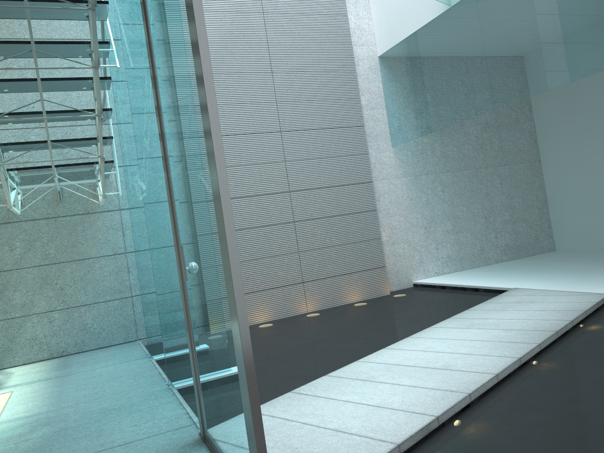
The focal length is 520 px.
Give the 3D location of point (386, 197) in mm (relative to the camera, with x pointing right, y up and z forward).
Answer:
(969, 127, 5987)

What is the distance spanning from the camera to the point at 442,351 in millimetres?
2926

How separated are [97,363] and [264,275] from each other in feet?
5.64

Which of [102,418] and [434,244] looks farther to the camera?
[434,244]

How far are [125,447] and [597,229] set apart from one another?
6042mm

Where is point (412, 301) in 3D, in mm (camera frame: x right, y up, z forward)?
(1068, -900, 5073)

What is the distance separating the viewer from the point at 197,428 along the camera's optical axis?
2296mm

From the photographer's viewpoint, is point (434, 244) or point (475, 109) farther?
point (434, 244)

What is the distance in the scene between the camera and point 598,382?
2295 mm

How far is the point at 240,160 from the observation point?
515cm

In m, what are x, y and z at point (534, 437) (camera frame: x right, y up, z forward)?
(0.83, -0.82, 1.87)

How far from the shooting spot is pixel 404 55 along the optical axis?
5.66 metres

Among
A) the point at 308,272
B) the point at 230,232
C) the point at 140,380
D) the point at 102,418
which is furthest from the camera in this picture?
the point at 308,272

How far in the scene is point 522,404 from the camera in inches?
85.9

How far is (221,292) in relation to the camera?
1.58 metres

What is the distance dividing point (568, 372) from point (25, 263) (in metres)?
4.17

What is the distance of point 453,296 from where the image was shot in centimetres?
496

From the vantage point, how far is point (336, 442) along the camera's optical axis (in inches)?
76.2

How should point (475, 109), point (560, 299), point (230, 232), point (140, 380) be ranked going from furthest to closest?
point (475, 109)
point (560, 299)
point (140, 380)
point (230, 232)

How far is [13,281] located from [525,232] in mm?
5836

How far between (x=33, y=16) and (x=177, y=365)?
213cm

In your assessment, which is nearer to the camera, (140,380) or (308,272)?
(140,380)

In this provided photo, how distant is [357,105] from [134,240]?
2.96 meters
